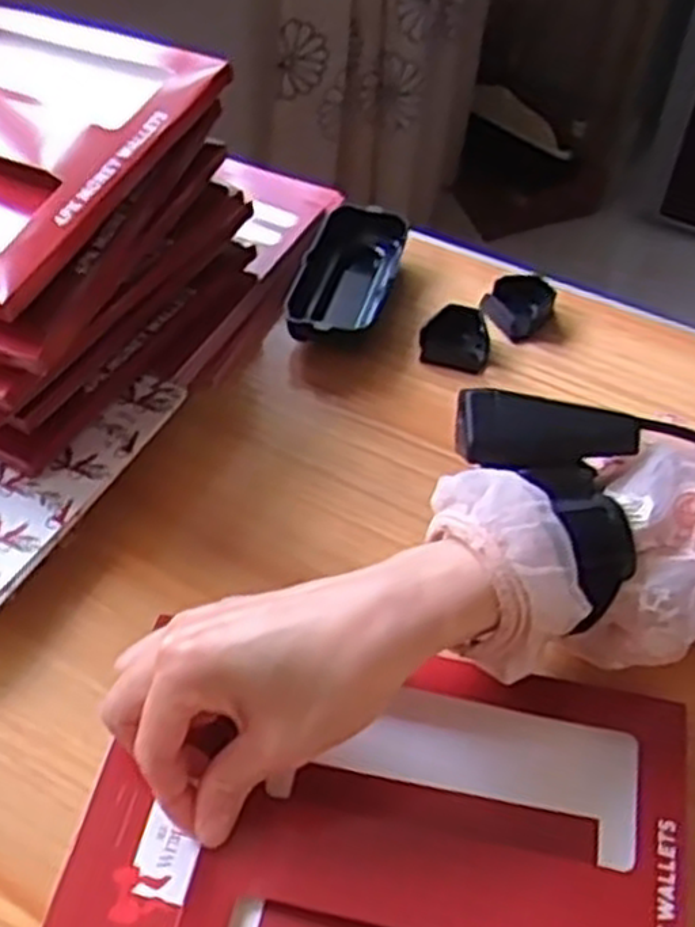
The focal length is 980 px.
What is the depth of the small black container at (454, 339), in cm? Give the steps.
Edge pixels: (418, 339), (490, 339)
Physical size ≈ 4.1 cm
Size in pixels = 490 - 418 = 72 px
Distance from the camera = focal length * physical size / size in pixels = 980 * 4.1 / 72 = 55.8 cm
